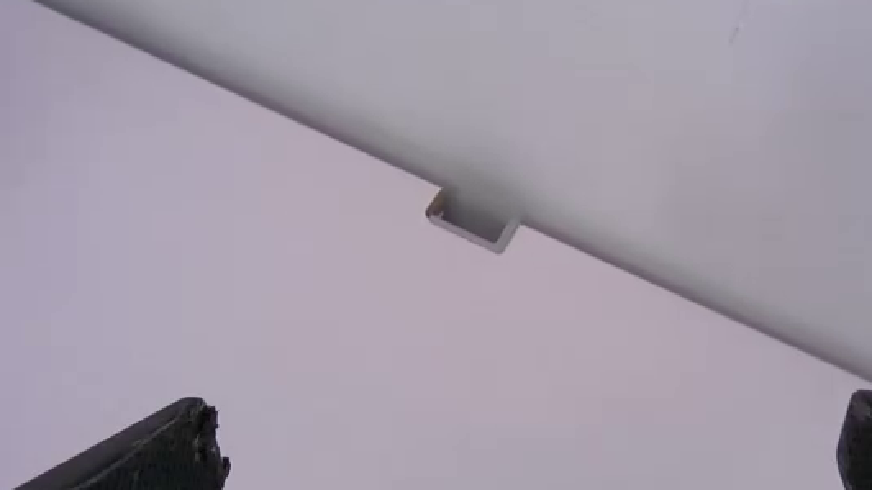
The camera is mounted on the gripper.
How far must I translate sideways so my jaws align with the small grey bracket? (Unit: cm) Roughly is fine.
5 cm left.

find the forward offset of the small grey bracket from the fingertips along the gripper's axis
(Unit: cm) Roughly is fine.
38 cm.

